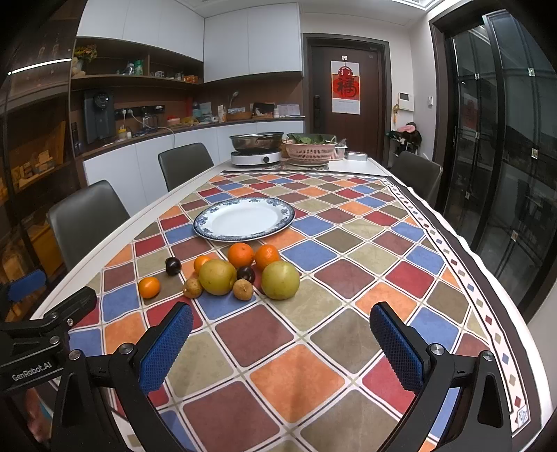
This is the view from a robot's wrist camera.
**Question:** how far pixel <377, 118> from the white induction cooker @ <256, 158>
Tell me briefly.
**Answer:** It comes to 2.0 meters.

**Question:** Which one is closer up, the white induction cooker @ <256, 158> or the red calendar @ <345, 87>? Tell me briefly.
**Answer:** I'd say the white induction cooker.

**Question:** Can you tell how far pixel <249, 99> is from the camera? Tell me briefly.
**Answer:** 2.0 meters.

**Question:** How far is it from the steel pan @ <257, 140> over to the red calendar @ <345, 87>? Tell me briefly.
**Answer:** Straight line: 1.9 meters.

